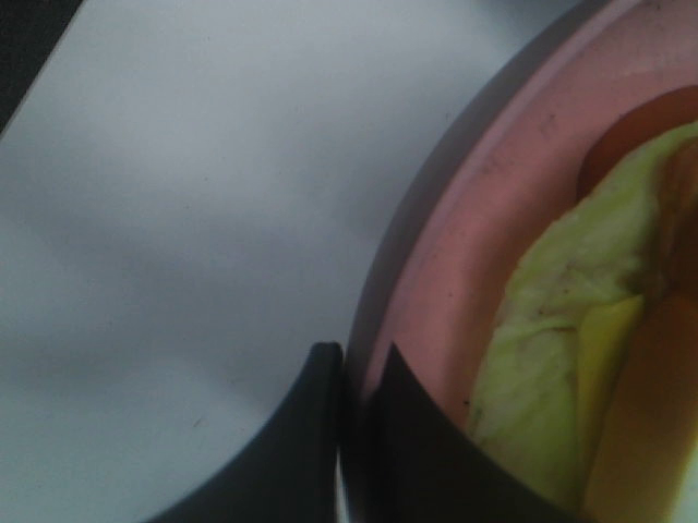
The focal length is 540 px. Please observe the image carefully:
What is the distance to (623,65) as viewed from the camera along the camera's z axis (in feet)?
0.40

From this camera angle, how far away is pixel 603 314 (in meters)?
0.13

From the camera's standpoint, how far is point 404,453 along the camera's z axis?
7.5 cm

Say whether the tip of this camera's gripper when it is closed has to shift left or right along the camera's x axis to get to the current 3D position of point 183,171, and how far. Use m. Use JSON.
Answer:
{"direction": "left", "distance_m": 0.070}

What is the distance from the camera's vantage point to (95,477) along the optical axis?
26.7 cm

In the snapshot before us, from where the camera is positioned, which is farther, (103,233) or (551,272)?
(103,233)

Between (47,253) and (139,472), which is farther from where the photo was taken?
(139,472)

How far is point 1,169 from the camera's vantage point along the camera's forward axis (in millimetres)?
209

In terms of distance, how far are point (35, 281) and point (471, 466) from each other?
0.694 ft

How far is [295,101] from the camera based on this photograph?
0.24 m

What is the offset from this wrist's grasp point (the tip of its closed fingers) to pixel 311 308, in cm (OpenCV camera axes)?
(-2.0, 0.4, 15.9)

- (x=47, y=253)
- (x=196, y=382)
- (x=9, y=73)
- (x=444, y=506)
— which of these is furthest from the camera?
(x=196, y=382)

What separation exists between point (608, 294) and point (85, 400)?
0.738 ft

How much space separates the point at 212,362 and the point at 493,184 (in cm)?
19.1

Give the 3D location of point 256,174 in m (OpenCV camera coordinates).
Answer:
(-0.041, -0.029, 0.241)

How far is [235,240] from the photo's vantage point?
9.79 inches

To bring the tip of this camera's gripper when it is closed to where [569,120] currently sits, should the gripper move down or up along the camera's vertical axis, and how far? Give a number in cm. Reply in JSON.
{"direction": "up", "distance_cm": 5.8}

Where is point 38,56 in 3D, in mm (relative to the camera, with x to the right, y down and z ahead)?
(-112, -67, 199)

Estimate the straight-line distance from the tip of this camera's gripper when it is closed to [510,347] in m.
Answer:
0.04

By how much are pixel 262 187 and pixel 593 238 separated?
0.499 ft

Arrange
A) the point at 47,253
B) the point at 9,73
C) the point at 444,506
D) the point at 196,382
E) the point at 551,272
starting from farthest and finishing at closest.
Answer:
the point at 196,382 > the point at 47,253 > the point at 9,73 > the point at 551,272 > the point at 444,506

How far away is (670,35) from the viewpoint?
0.392ft

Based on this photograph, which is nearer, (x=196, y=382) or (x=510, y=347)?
(x=510, y=347)

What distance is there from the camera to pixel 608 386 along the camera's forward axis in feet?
0.43

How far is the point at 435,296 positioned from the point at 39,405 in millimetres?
202

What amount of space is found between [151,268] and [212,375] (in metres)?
0.07

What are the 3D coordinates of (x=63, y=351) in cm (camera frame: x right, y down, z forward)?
(-12.4, 4.8, 23.8)
